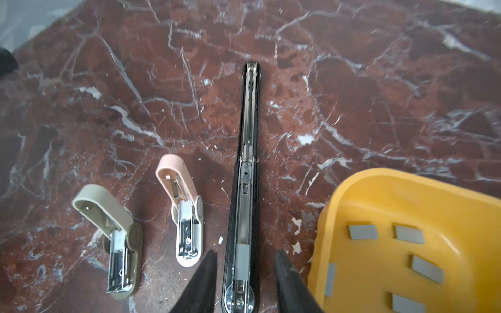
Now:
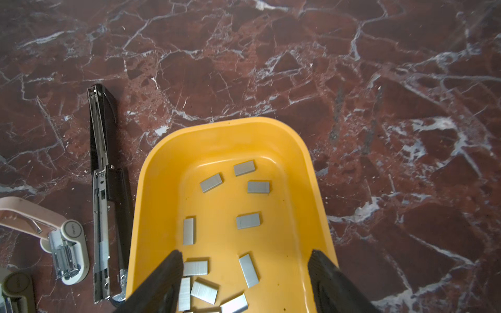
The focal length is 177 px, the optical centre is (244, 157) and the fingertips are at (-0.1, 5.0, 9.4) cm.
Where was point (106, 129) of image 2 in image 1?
[256, 116]
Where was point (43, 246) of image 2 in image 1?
[173, 214]
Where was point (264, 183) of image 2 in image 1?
[435, 267]
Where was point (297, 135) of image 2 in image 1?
out of view
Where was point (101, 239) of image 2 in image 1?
[237, 240]
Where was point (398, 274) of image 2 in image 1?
out of view
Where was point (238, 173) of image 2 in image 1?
[398, 237]
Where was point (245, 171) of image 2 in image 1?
[408, 239]
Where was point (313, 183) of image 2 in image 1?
out of view
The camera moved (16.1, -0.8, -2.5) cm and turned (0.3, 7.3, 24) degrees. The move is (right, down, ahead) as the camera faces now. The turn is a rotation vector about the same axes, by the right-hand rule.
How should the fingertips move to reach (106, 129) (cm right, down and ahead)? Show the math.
Match in image 1: (256, 116)
Lens distortion: small
Corrected for the turn = (256, 116) rotated by (-0.3, -7.3, -24) degrees = (216, 120)
Shift in x = 216 - 106 = 110 px
Pixels from centre = 216 - 244 = -28 px
Depth = (focal length × move right - pixels from centre × move ahead) / shift = (177 × 16.1 - (-28) × (-2.5)) / 110 = (2849.7 - 70) / 110 = 2779.7 / 110 = 25.3 cm
Right of the camera ≈ -19.7 cm
Down from the camera ≈ -3.8 cm
From the fingertips = (right, down, depth) - fingertips = (-19.7, -3.8, 25.3) - (-0.1, 5.0, 9.4) = (-19.6, -8.8, 15.9) cm
Between the fingers? no
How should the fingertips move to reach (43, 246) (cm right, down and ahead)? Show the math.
Match in image 1: (173, 214)
Lens distortion: small
Corrected for the turn = (173, 214) rotated by (-0.3, -7.3, -24) degrees = (178, 248)
Shift in x = 178 - 43 = 135 px
Pixels from centre = 178 - 244 = -66 px
Depth = (focal length × move right - pixels from centre × move ahead) / shift = (177 × 16.1 - (-66) × (-2.5)) / 135 = (2849.7 - 165) / 135 = 2684.7 / 135 = 19.9 cm
Right of the camera ≈ -22.6 cm
Down from the camera ≈ 9.4 cm
From the fingertips = (right, down, depth) - fingertips = (-22.6, 9.4, 19.9) - (-0.1, 5.0, 9.4) = (-22.5, 4.4, 10.5) cm
Between the fingers? no
